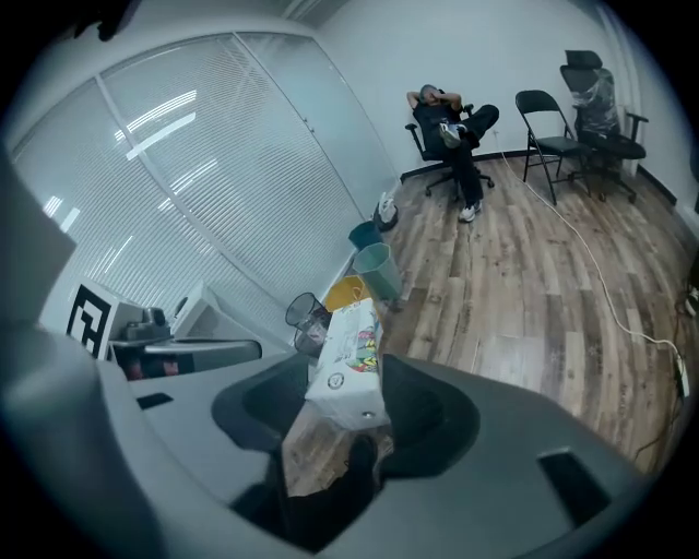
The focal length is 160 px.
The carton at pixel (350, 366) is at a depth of 9.2 centimeters.
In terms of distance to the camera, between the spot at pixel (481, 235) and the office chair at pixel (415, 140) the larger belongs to the office chair at pixel (415, 140).
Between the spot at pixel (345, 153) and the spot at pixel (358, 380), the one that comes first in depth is the spot at pixel (358, 380).
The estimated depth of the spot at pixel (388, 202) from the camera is 140.2 centimeters.
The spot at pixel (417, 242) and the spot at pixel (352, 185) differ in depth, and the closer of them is the spot at pixel (417, 242).
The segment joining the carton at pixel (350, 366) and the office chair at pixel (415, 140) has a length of 190.2 centimeters.
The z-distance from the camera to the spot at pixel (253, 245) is 87.4 centimeters.
